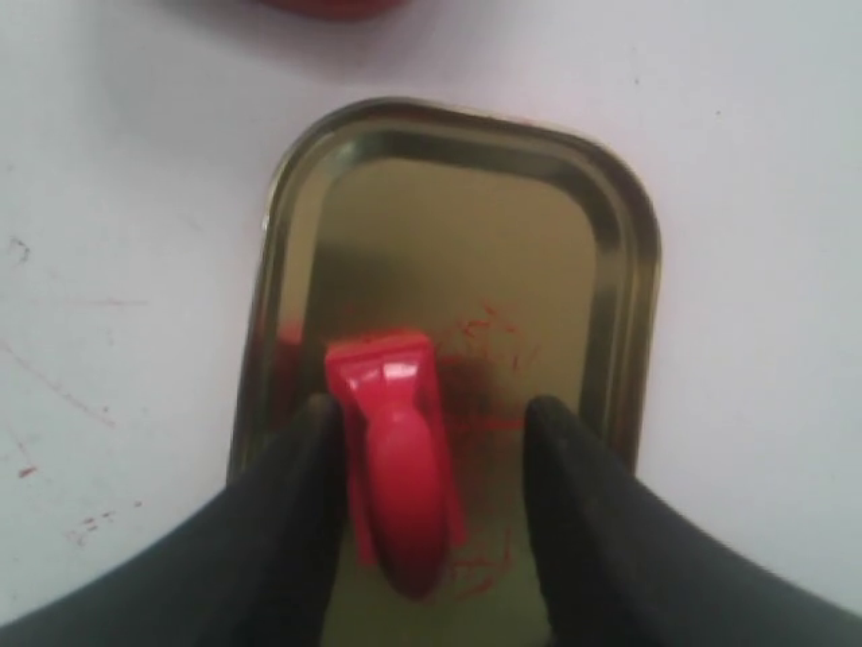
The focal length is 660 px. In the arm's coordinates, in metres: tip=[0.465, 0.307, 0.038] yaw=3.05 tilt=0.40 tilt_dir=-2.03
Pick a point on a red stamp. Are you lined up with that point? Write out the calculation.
Red stamp: at (393, 473)
Where the gripper would land: (438, 479)
Gap right in the image ≈ -0.011 m
Gap up in the image ≈ 0.006 m
Image right, in the arm's axes = (cos(yaw), sin(yaw)) = (cos(3.05), sin(3.05)) = (-0.996, 0.091)
Image up, in the arm's axes = (-sin(yaw), cos(yaw)) = (-0.091, -0.996)
Move = gap right · image right + gap up · image up = -0.011 · (-0.996, 0.091) + 0.006 · (-0.091, -0.996) = (0.010, -0.007) m
Target = tip + move = (0.465, 0.307) + (0.010, -0.007) = (0.475, 0.300) m
Length of the move = √(0.010² + (-0.007)²) = 0.012 m
Lined up (within 0.02 m)? 0.012 < 0.02, so yes
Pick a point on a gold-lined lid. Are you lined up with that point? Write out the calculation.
Gold-lined lid: at (465, 147)
Where the gripper would land: (438, 479)
Gap right in the image ≈ 0.009 m
Gap up in the image ≈ 0.066 m
Image right, in the arm's axes = (cos(yaw), sin(yaw)) = (cos(3.05), sin(3.05)) = (-0.996, 0.091)
Image up, in the arm's axes = (-sin(yaw), cos(yaw)) = (-0.091, -0.996)
Move = gap right · image right + gap up · image up = 0.009 · (-0.996, 0.091) + 0.066 · (-0.091, -0.996) = (-0.015, -0.065) m
Target = tip + move = (0.465, 0.307) + (-0.015, -0.065) = (0.450, 0.242) m
Length of the move = √((-0.015)² + (-0.065)²) = 0.067 m
Lined up (within 0.02 m)? 0.067 ≥ 0.02, so no
